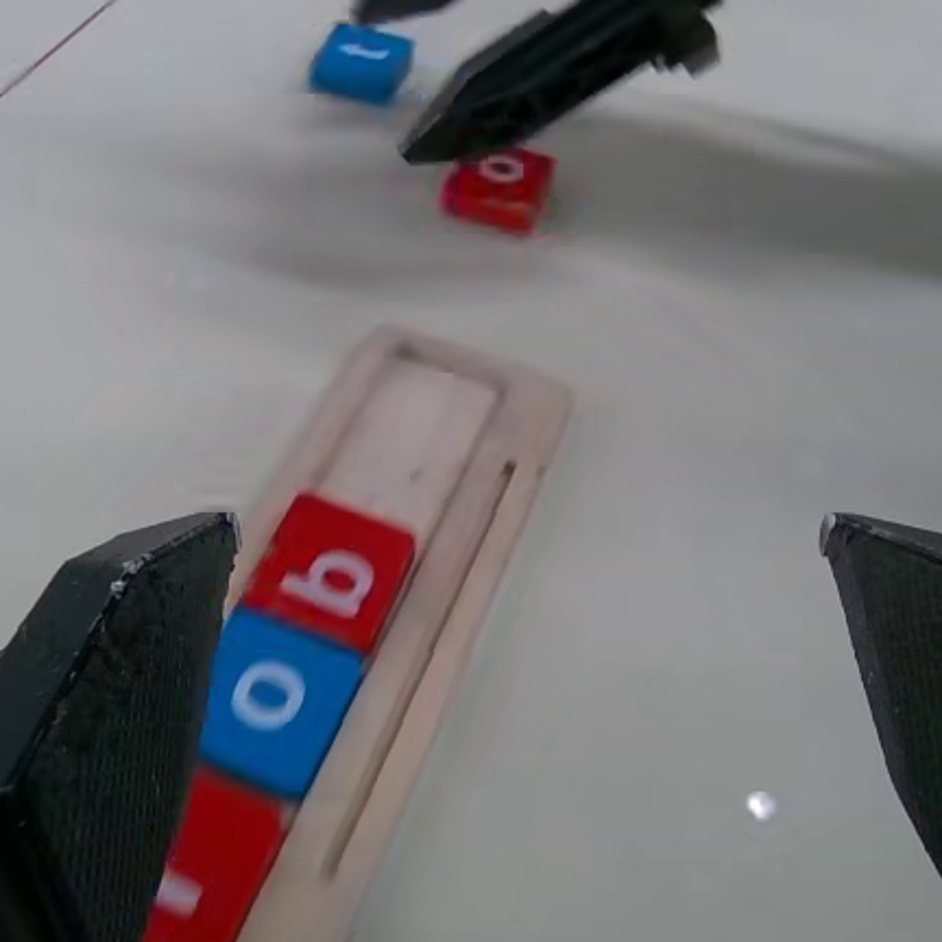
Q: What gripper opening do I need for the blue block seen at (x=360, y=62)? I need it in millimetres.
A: About 31 mm, judging by the image.
